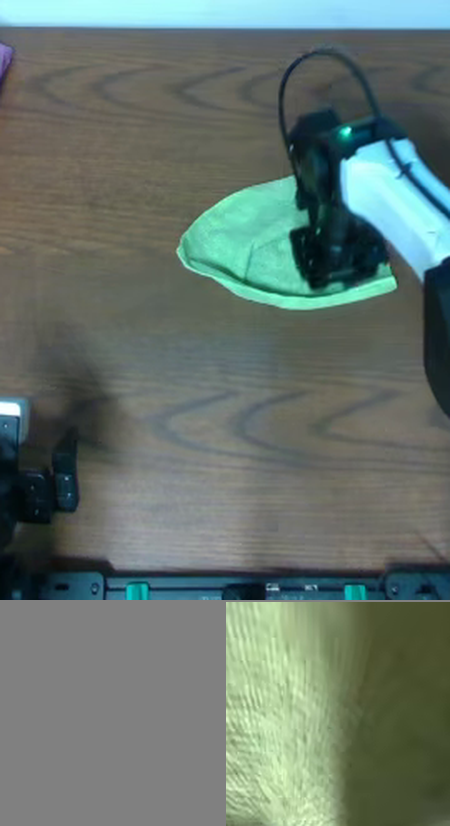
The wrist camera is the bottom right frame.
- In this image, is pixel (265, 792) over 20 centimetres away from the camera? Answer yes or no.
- no
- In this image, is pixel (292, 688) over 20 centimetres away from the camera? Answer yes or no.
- no
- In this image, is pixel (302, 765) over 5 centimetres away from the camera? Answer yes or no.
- yes
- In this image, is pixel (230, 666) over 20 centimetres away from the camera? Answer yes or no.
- no
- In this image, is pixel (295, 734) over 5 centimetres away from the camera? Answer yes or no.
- yes
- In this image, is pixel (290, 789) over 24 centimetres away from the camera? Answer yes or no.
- no
